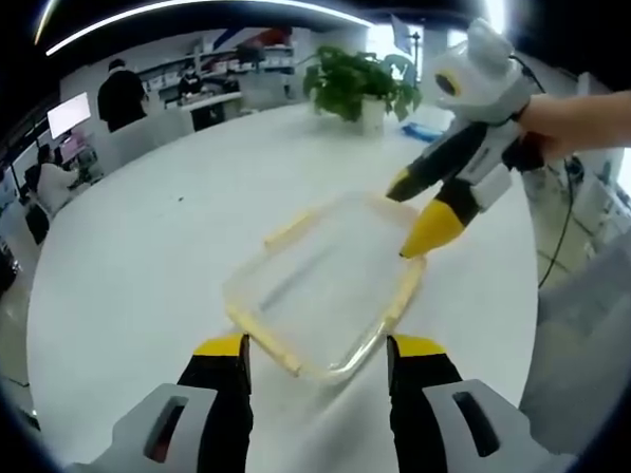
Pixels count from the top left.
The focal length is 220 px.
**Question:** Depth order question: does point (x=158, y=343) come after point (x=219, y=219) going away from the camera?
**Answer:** No

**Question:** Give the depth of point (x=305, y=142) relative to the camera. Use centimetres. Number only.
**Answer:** 57.5

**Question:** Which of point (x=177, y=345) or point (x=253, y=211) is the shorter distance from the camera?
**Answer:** point (x=177, y=345)

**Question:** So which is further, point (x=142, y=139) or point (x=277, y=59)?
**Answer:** point (x=277, y=59)

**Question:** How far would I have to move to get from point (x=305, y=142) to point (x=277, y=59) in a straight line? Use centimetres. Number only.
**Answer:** 473.4

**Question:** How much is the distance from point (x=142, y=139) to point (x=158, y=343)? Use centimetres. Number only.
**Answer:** 87.5

